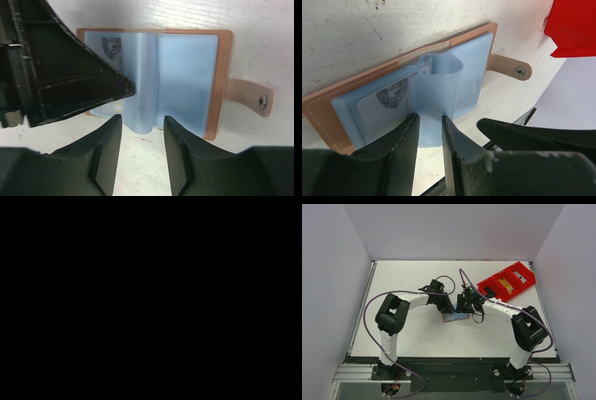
[INFO] range to the card near <391, 97> from gripper tips: 0.041m.
[INFO] the red tray near <582, 24> distance along gripper axis: 0.121m.
[INFO] lateral correction for the red tray near <582, 24>: Right 0.176m.
